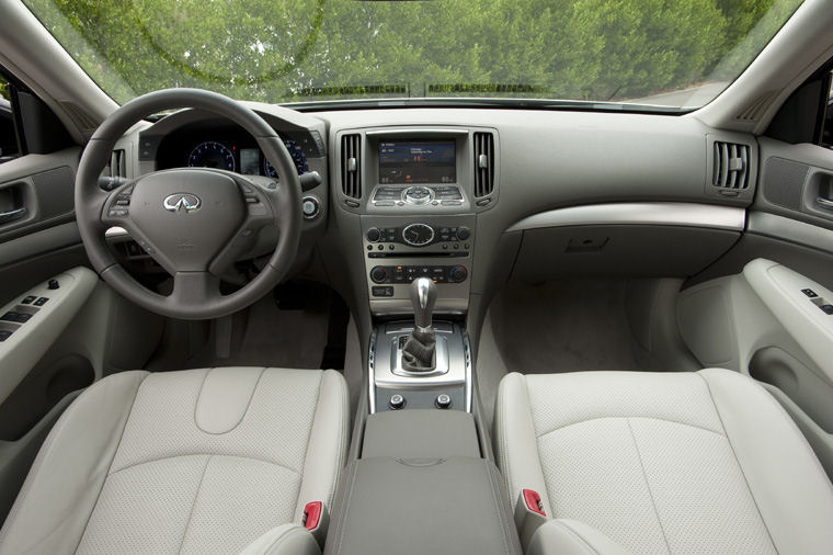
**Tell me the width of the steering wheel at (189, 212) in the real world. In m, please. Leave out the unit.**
0.366

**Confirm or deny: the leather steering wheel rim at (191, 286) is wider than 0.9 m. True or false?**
False

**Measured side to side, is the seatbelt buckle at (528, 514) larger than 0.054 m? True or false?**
False

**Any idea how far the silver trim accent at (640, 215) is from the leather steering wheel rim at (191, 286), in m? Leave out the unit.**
0.923

